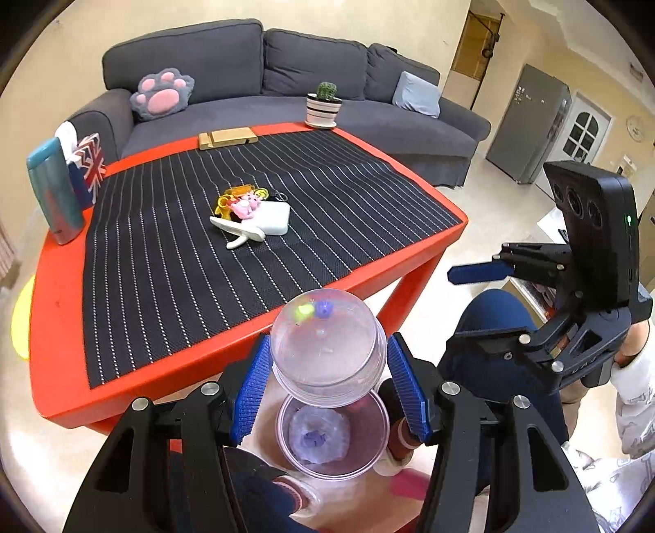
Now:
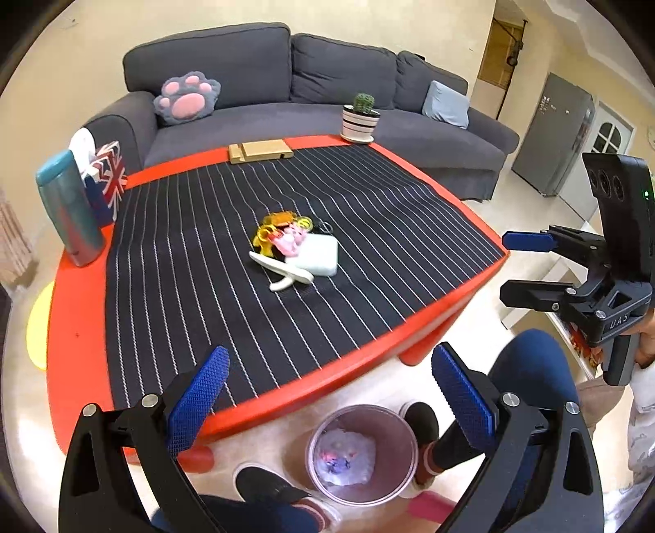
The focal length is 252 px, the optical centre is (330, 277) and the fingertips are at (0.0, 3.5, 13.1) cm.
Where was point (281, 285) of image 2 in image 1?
[236, 243]
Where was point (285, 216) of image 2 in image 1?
[245, 188]
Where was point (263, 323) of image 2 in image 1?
[220, 276]
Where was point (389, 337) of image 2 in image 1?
[335, 285]
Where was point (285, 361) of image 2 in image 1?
[237, 307]
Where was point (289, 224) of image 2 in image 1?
[246, 193]
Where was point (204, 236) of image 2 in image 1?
[172, 209]
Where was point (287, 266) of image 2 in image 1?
[241, 225]
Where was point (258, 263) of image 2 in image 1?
[217, 226]
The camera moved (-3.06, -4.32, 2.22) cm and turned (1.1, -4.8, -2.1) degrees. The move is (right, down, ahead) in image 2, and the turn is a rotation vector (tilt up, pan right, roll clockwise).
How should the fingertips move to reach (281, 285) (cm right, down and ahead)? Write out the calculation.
Same point in image 1: (236, 243)
Lens distortion: small
Corrected for the turn = (236, 243) rotated by (-1.1, 4.8, 2.1) degrees = (261, 246)
Parallax in y = 246 - 285 = -39 px
Pixels from centre = 246 - 277 = -31 px
Depth = (focal length × move down - pixels from centre × move ahead) / parallax = (252 × (-4.32) - (-31) × 2.22) / (-39) = (-1088.64 - (-68.82)) / (-39) = -1019.82 / (-39) = 26.1 cm
Right of the camera = (x - centre x) × depth / focal length = (281 - 330) × 26.1 / 252 = -5.1 cm
Down from the camera = (y - centre y) × depth / focal length = (285 - 277) × 26.1 / 252 = 0.8 cm
From the fingertips = (right, down, depth) - fingertips = (-5.1, 0.8, 26.1) - (0.0, 3.5, 13.1) = (-5.1, -2.7, 13.0) cm
Is that point where the fingertips would close? no
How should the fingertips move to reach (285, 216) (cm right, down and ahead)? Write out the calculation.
Same point in image 1: (245, 188)
Lens distortion: too large to triangulate
Depth ≈ 31.6 cm
Right of the camera ≈ -5.7 cm
Down from the camera ≈ -7.9 cm
From the fingertips = (right, down, depth) - fingertips = (-5.7, -7.9, 31.6) - (0.0, 3.5, 13.1) = (-5.7, -11.4, 18.5) cm
Is that point where the fingertips would close? no
